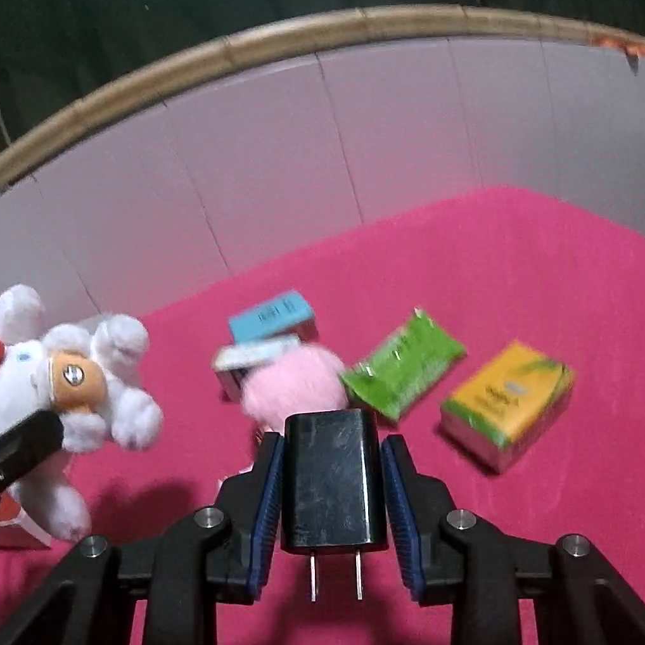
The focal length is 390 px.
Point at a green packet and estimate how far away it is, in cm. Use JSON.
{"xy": [402, 364], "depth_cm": 26.1}
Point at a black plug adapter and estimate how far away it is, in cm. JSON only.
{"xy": [331, 480], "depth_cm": 10.3}
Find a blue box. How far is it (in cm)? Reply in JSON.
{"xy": [270, 314], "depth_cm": 34.5}
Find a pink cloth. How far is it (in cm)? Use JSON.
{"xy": [621, 349], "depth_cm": 23.4}
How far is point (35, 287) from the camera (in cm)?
42.7
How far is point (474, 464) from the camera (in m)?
0.208
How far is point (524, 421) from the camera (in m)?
0.188
